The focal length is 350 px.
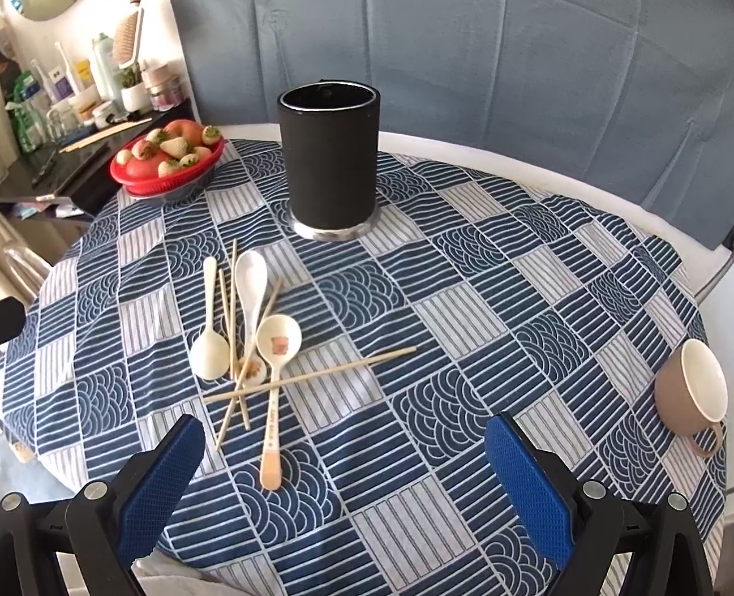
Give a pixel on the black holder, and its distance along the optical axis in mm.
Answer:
(330, 158), 324 mm

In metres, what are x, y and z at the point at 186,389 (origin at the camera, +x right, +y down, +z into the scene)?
(-0.165, 0.082, 0.281)

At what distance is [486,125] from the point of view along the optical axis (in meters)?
0.508

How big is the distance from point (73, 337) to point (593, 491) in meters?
0.472

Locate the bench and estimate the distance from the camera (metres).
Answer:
(455, 396), 0.290 metres

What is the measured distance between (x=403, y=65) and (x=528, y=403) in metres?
0.505

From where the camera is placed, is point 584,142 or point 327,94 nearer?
point 327,94

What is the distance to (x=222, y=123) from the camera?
24.62 inches

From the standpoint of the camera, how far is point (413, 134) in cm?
56.5

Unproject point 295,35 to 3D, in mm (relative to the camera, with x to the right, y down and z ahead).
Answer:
(-109, -444, 453)

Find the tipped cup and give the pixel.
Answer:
(692, 396)

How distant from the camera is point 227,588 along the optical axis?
0.174 metres

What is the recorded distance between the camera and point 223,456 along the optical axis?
0.812ft

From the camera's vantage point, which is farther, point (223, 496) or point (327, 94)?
point (327, 94)

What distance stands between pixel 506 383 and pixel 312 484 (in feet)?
0.632

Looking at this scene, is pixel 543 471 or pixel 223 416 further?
pixel 223 416

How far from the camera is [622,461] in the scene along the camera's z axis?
0.801 ft

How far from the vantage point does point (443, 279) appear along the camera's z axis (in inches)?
14.60

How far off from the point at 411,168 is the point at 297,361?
352 millimetres

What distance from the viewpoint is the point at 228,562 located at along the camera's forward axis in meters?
0.193
